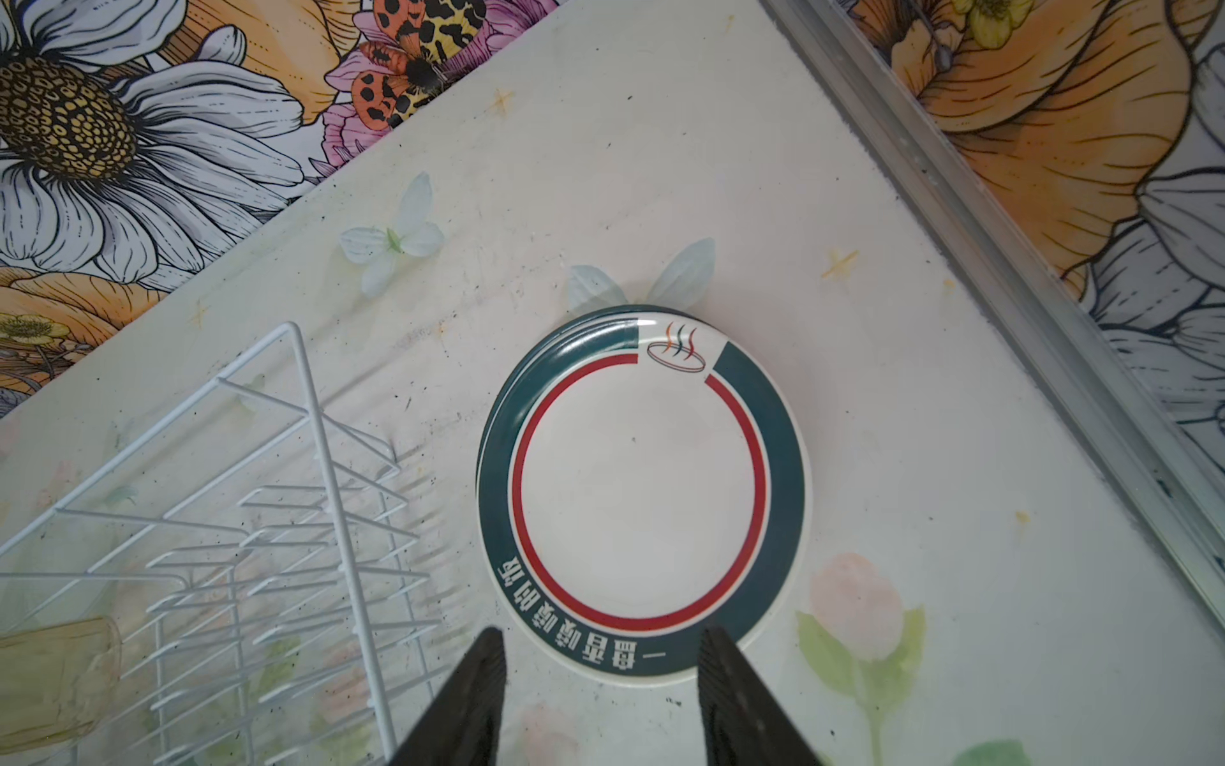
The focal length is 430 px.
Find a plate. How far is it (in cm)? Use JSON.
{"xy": [644, 461], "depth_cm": 24.3}
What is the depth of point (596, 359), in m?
0.26
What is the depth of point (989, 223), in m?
0.27
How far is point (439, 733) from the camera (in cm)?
6.5
